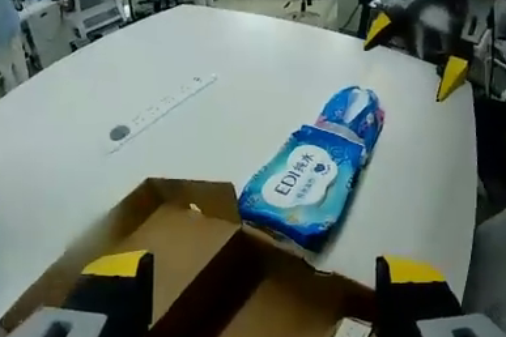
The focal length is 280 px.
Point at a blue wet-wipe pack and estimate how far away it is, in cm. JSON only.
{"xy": [294, 197], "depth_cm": 31.2}
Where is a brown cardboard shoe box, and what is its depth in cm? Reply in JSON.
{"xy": [245, 321], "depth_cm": 23.3}
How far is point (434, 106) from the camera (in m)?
0.534
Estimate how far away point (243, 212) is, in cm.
30.3
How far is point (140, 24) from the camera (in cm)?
94.1
